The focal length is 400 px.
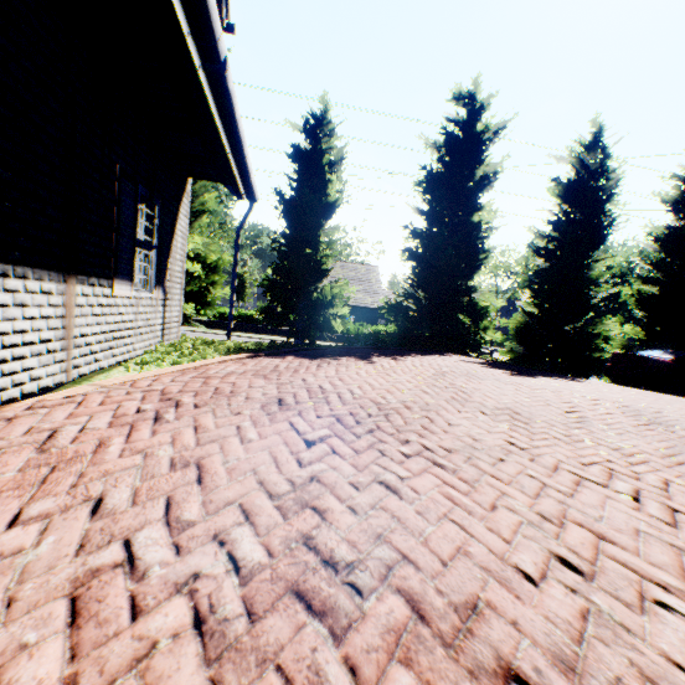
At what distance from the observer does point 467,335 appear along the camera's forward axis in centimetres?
1594

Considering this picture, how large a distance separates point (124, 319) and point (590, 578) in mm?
5929

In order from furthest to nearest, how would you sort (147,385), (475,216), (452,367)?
(475,216)
(452,367)
(147,385)

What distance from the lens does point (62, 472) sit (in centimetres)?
234

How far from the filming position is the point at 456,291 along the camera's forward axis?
15.6 meters

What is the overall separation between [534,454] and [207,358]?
525cm

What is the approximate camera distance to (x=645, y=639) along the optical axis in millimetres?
1548

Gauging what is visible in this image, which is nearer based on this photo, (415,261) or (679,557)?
(679,557)

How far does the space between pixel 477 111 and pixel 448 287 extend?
21.9 feet

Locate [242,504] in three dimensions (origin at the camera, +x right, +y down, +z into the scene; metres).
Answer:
(-0.57, 0.93, 2.21)

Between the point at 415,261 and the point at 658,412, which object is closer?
the point at 658,412

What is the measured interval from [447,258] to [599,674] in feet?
48.8

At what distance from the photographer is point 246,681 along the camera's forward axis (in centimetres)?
118

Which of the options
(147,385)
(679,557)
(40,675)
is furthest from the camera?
(147,385)

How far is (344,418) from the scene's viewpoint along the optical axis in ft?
13.6

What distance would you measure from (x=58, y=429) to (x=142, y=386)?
157 cm

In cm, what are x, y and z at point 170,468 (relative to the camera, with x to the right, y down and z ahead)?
(-113, 83, 255)

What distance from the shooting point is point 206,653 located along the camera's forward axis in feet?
4.12

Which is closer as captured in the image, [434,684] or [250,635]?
[434,684]

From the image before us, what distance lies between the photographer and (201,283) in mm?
14455

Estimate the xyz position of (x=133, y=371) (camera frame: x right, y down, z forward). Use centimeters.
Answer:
(-301, 43, 565)

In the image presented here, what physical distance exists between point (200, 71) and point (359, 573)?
15.3 feet

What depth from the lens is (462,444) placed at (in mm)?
3725
